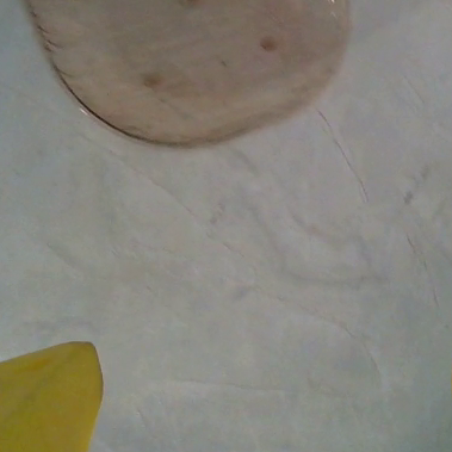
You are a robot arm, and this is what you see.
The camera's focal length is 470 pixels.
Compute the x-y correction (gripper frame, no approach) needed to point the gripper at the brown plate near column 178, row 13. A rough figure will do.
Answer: Left by 5 centimeters and up by 5 centimeters
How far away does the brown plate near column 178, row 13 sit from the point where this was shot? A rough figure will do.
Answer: 22 centimeters
